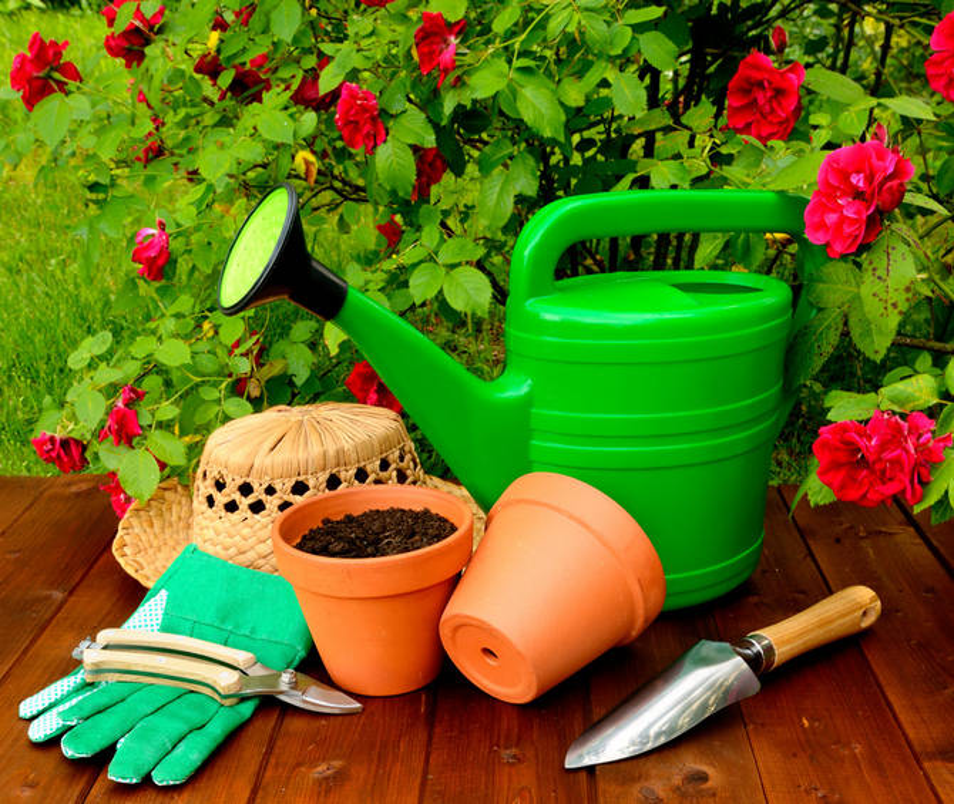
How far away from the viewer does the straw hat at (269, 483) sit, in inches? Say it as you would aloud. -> forty-nine inches
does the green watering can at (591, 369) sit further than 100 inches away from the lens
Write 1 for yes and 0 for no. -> 0
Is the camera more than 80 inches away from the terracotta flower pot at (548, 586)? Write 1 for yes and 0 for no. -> 0
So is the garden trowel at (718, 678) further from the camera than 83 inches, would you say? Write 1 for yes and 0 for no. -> 0
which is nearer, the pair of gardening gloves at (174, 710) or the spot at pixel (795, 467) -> the pair of gardening gloves at (174, 710)
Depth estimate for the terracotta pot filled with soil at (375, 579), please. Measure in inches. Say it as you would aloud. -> forty-one inches
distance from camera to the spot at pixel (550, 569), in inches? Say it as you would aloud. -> forty-one inches
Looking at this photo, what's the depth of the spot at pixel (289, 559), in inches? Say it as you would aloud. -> forty-two inches
